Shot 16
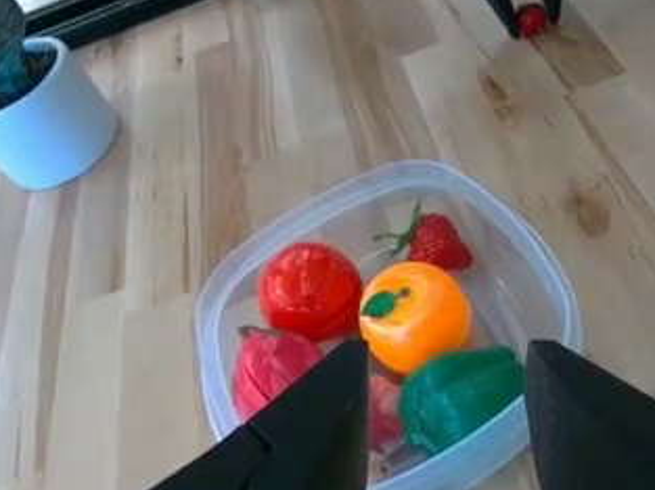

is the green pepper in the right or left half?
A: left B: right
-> B
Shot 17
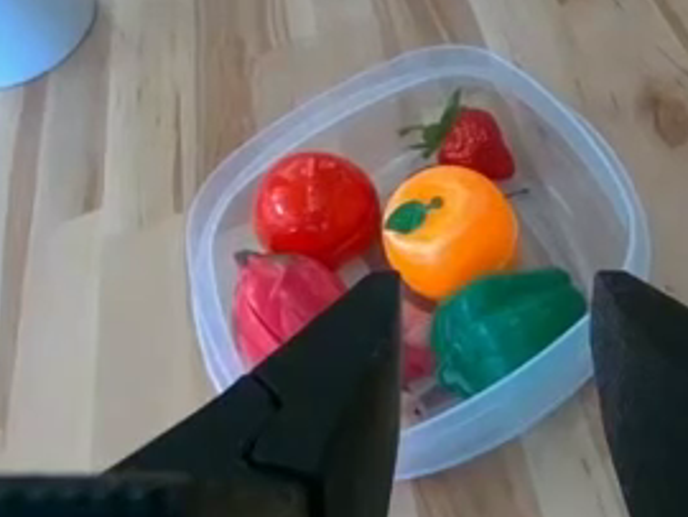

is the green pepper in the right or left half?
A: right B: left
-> A
